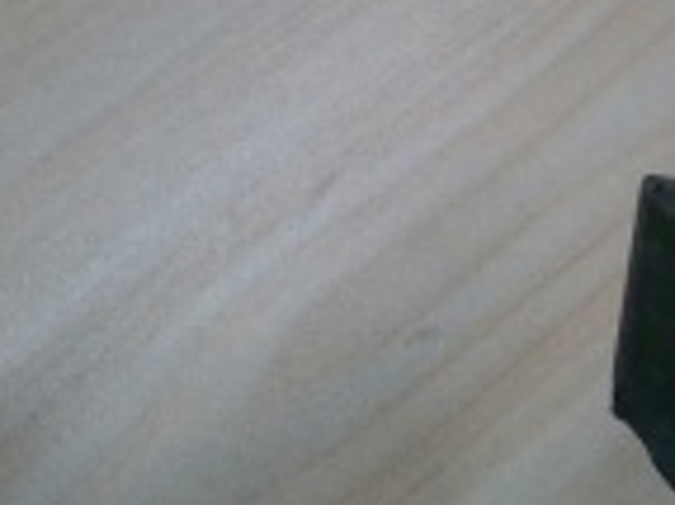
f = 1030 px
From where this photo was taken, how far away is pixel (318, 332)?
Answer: 13.3 centimeters
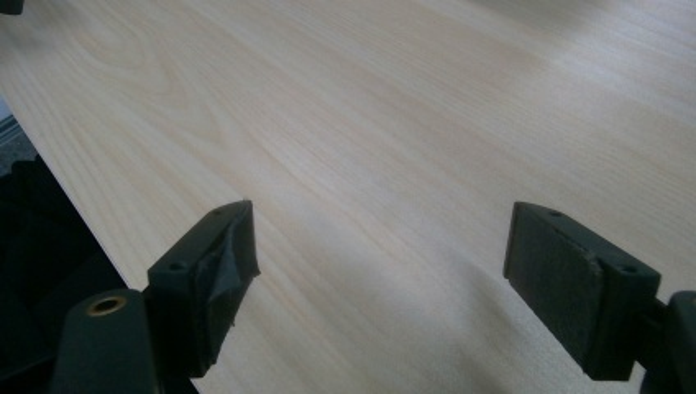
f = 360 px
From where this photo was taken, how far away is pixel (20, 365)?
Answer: 20.3 centimeters
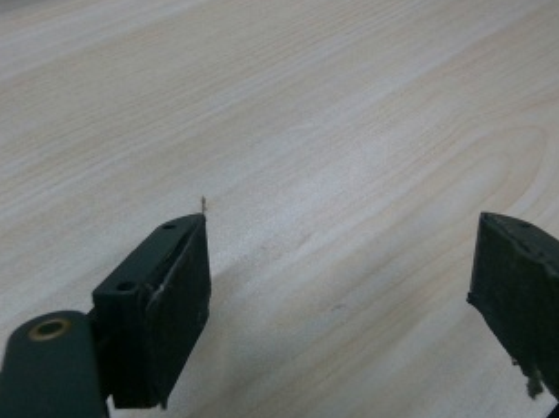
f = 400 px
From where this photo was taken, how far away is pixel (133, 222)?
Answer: 12.4 centimeters
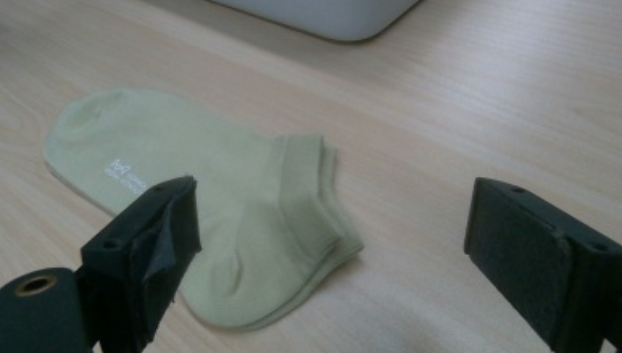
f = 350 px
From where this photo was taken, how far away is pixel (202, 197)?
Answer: 18.0 centimeters
